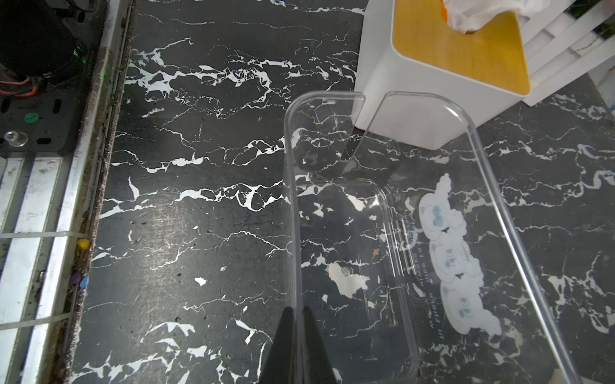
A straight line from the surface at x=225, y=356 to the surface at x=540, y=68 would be 0.495 m long.
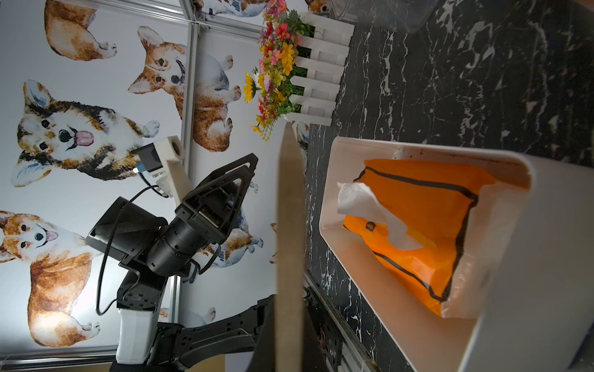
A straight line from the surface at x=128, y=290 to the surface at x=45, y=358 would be 0.656 m long.
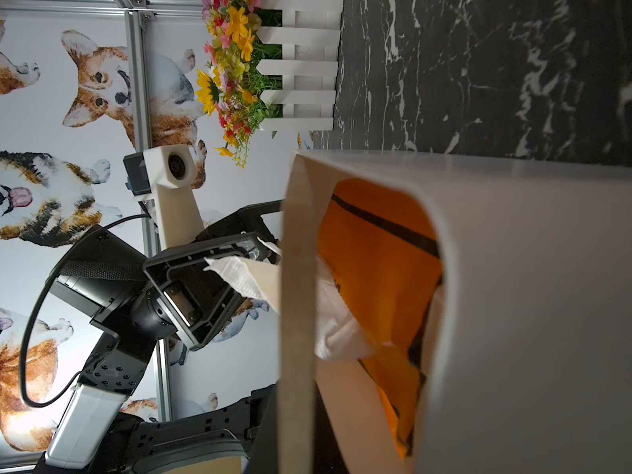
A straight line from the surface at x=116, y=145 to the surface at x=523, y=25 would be 0.785 m long.
